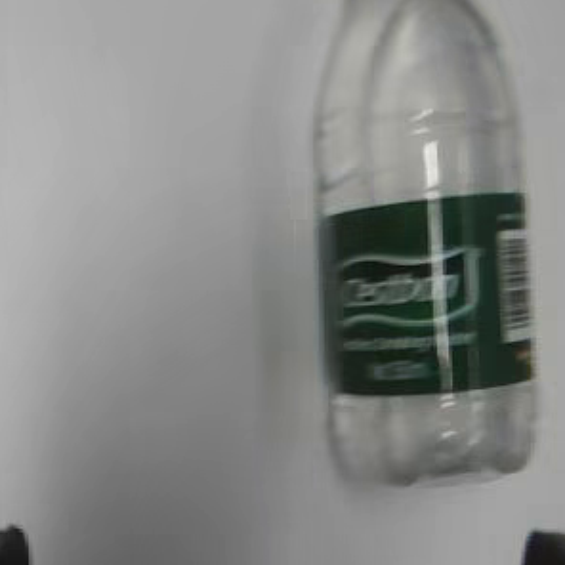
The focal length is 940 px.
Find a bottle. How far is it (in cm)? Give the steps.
Pixel: (418, 163)
Edge pixels: (319, 208), (522, 196)
Size in the image = √((522 − 319)² + (208 − 196)²) = 203 px
Physical size ≈ 5.7 cm
Depth = focal length × physical size / size in the image = 940 × 5.7 / 203 = 26.4 cm
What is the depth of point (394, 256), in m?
0.253
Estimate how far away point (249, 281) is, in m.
0.298
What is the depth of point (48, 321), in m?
0.287
